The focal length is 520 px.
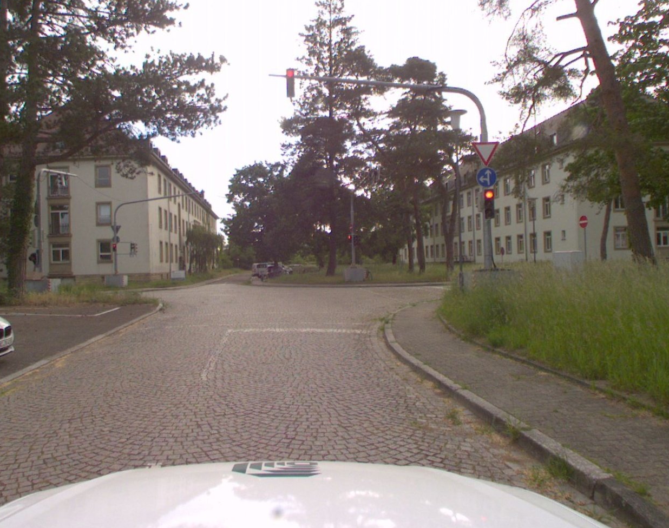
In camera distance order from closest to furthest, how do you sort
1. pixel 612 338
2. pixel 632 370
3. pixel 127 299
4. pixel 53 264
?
1. pixel 632 370
2. pixel 612 338
3. pixel 127 299
4. pixel 53 264

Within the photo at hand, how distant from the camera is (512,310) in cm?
953

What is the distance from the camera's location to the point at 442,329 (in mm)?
11549

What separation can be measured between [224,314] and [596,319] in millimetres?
11610

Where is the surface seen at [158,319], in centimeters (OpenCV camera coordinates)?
(-551, 169, 1566)

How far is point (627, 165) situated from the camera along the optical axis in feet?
63.9

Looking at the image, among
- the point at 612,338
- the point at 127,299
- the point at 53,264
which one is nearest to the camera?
the point at 612,338

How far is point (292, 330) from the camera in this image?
40.1 ft

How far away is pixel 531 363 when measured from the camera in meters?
7.41

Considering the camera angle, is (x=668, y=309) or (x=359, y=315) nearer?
(x=668, y=309)

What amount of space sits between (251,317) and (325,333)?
13.5 feet

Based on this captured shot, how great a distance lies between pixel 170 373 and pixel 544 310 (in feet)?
18.8

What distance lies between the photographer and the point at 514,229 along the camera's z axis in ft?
213

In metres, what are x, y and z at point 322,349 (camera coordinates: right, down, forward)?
(-0.29, 1.55, 9.70)

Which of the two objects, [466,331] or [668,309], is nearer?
[668,309]

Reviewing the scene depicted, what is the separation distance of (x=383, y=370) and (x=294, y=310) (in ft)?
31.9

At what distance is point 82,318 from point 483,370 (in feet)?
42.3

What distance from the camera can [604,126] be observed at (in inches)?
726

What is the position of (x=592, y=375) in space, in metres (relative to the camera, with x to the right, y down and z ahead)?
(2.82, 1.23, 6.32)

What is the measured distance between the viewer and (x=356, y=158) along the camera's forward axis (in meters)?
39.8

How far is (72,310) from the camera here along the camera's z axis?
17.8 metres

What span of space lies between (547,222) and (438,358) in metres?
53.9

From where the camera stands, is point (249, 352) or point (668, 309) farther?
point (249, 352)
